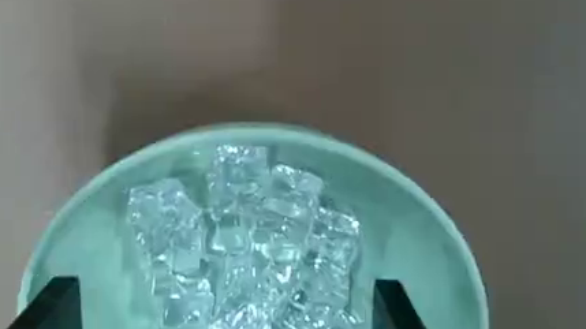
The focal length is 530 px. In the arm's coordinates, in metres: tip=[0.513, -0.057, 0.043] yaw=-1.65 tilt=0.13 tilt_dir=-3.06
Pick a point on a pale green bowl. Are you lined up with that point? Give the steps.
Pale green bowl: at (79, 235)
Spot straight below the gripper: (233, 245)
Gap right in the picture ≈ -0.047 m
Gap up in the picture ≈ 0.012 m
Picture right, in the arm's axes = (cos(yaw), sin(yaw)) = (cos(-1.65), sin(-1.65)) = (-0.079, -0.997)
Picture up, in the arm's axes = (-sin(yaw), cos(yaw)) = (0.997, -0.079)
Move = gap right × picture right + gap up × picture up = -0.047 × (-0.079, -0.997) + 0.012 × (0.997, -0.079) = (0.016, 0.046) m
New position = tip + move = (0.513, -0.057) + (0.016, 0.046) = (0.529, -0.011) m
Distance to move = √(0.016² + 0.046²) = 0.049 m
Lined up (within 0.02 m)? 0.049 ≥ 0.02, so no
